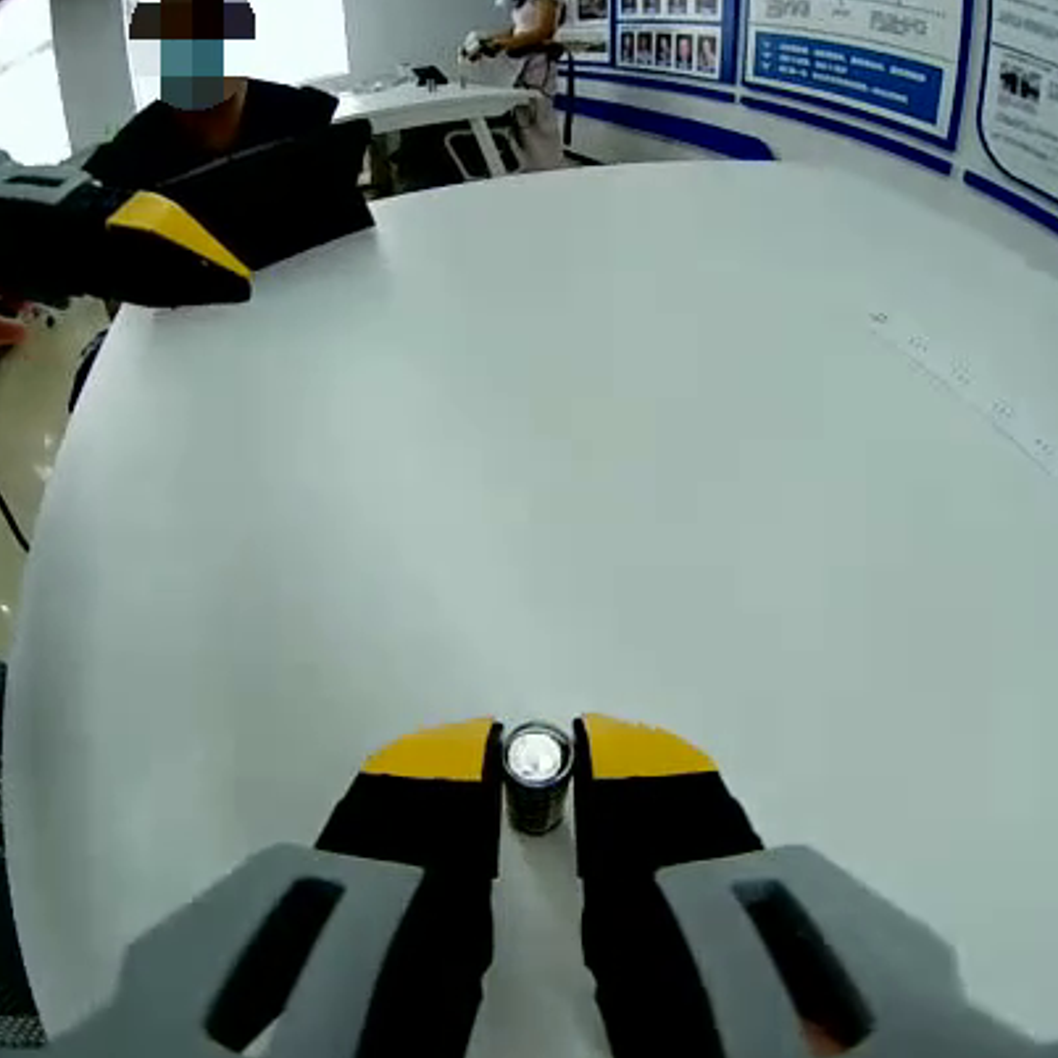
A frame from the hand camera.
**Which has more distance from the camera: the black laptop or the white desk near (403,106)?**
the white desk

